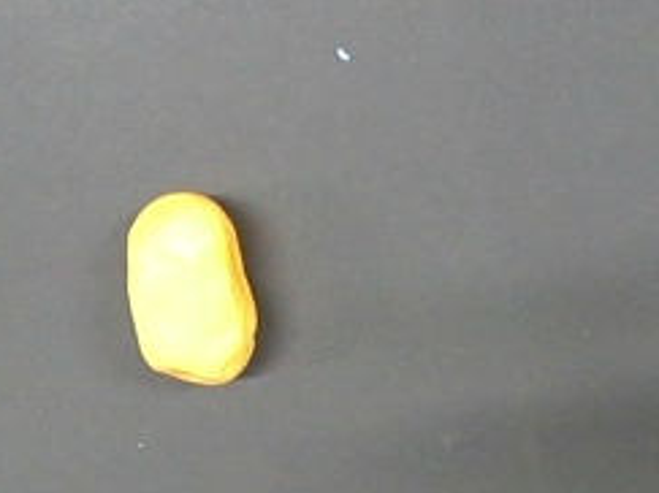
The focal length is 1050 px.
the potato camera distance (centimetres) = 48.2
